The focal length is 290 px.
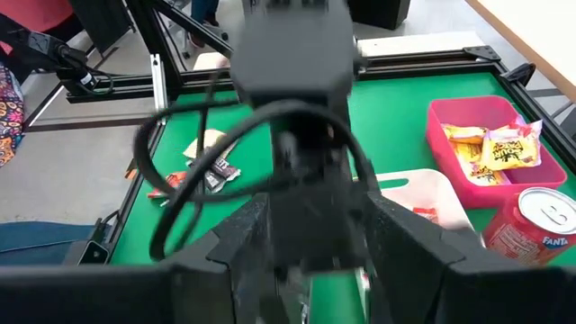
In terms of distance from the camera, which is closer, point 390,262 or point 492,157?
point 390,262

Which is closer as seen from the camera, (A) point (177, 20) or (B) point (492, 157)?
(B) point (492, 157)

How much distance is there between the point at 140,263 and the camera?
426 millimetres

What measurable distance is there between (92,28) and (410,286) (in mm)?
3350

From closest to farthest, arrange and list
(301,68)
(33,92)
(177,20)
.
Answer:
(301,68) → (177,20) → (33,92)

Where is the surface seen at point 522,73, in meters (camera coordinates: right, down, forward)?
(0.474, -0.176, 0.582)

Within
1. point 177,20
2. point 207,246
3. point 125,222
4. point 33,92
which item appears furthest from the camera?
point 33,92

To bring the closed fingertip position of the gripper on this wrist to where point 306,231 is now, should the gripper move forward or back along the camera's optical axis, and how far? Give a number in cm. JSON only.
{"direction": "forward", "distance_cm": 2.5}

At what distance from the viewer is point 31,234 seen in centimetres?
61.7

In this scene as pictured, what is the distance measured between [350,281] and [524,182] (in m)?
0.303

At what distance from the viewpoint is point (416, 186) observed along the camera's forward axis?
15.86 inches

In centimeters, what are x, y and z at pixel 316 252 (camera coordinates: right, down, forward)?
(1.4, 4.3, 13.7)

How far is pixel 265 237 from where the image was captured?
92mm

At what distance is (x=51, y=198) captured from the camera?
162.9 centimetres

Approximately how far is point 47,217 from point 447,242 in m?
1.997

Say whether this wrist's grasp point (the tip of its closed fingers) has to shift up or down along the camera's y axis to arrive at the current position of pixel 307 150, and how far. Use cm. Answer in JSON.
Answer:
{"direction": "up", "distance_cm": 2.5}

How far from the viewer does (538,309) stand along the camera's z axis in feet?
0.131

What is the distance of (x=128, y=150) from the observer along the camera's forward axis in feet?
6.002

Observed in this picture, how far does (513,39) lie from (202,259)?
90.2 centimetres

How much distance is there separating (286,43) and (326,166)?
74mm

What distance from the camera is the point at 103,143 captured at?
190.1 cm

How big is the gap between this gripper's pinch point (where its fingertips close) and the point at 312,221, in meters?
0.026

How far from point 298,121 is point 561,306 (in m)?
0.139

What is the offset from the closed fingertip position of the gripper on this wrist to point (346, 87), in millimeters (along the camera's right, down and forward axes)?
(19, -55, 35)

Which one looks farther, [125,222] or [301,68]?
[125,222]

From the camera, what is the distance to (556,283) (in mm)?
37

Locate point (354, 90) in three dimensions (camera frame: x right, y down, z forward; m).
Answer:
(0.149, -0.156, 0.646)
